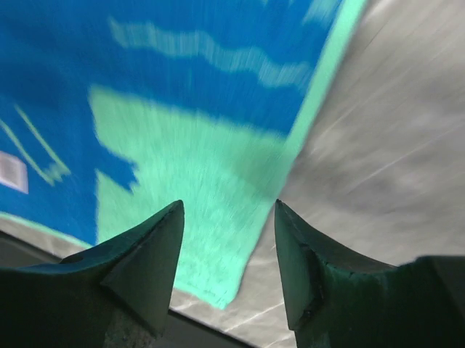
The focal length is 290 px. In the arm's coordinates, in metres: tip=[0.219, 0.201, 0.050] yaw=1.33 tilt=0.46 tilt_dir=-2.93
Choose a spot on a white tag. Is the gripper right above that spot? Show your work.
White tag: at (13, 170)
Spot straight below the gripper: (244, 170)
Error right in the picture ≈ -0.191 m
Error up in the picture ≈ -0.018 m
Picture right, in the arm's axes = (cos(yaw), sin(yaw)) = (cos(1.33), sin(1.33)) = (0.238, 0.971)
Picture up, in the arm's axes = (-sin(yaw), cos(yaw)) = (-0.971, 0.238)
Move = error right × picture right + error up × picture up = -0.191 × (0.238, 0.971) + (-0.018) × (-0.971, 0.238) = (-0.028, -0.190) m
Target = tip + move = (0.219, 0.201) + (-0.028, -0.190) = (0.191, 0.011) m
Distance to move = √((-0.028)² + (-0.190)²) = 0.192 m
Lined up (within 0.02 m)? 0.192 ≥ 0.02, so no
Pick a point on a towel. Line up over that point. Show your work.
Towel: at (141, 105)
Spot straight below the gripper: (244, 170)
Error right in the picture ≈ -0.066 m
Error up in the picture ≈ 0.041 m
Picture right, in the arm's axes = (cos(yaw), sin(yaw)) = (cos(1.33), sin(1.33)) = (0.238, 0.971)
Picture up, in the arm's axes = (-sin(yaw), cos(yaw)) = (-0.971, 0.238)
Move = error right × picture right + error up × picture up = -0.066 × (0.238, 0.971) + 0.041 × (-0.971, 0.238) = (-0.056, -0.054) m
Target = tip + move = (0.219, 0.201) + (-0.056, -0.054) = (0.163, 0.147) m
Distance to move = √((-0.056)² + (-0.054)²) = 0.078 m
Lined up before the move (within 0.02 m)? 0.078 ≥ 0.02, so no
